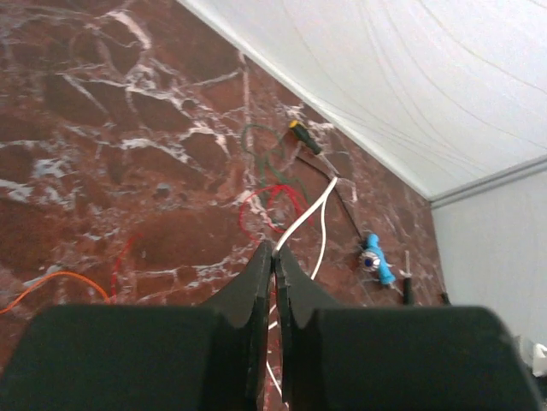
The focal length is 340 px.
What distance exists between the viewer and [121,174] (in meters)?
0.373

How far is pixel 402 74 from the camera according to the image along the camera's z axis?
2.093 feet

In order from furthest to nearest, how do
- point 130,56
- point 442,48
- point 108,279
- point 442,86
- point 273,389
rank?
point 442,86, point 442,48, point 130,56, point 273,389, point 108,279

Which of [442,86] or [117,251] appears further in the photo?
[442,86]

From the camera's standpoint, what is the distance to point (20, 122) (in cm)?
32.2

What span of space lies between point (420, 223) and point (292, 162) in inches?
18.05

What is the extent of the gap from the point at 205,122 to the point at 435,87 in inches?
18.32

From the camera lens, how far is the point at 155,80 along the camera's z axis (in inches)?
17.78

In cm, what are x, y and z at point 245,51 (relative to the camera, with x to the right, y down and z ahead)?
(-5.3, -28.4, 61.0)

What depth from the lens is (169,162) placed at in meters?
0.421

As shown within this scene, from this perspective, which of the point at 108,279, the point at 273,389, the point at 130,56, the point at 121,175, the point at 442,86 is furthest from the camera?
the point at 442,86

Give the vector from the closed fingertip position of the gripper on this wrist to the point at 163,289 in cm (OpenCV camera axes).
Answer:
(-11.3, 7.2, 21.0)

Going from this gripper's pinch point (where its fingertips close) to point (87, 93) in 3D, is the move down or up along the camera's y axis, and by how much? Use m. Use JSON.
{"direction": "up", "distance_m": 0.147}

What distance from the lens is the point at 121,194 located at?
365 millimetres

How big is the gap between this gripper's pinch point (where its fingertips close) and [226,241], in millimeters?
294

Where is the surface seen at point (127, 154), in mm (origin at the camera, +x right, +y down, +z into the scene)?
(-170, -61, 386)

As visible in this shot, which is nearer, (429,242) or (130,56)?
(130,56)

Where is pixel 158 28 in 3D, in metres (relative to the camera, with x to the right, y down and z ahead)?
(-0.170, -0.261, 0.486)

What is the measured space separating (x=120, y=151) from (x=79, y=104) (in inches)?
2.61

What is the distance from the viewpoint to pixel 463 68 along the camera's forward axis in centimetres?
61.6

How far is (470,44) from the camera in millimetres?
573

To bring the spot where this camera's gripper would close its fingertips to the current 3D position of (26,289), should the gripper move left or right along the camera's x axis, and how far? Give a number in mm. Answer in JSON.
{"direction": "left", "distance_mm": 205}

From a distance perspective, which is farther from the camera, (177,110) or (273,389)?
(177,110)

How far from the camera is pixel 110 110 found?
391 millimetres

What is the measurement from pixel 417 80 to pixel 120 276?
0.618 metres

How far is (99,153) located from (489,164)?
87.9 centimetres

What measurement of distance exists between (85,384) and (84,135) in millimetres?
391
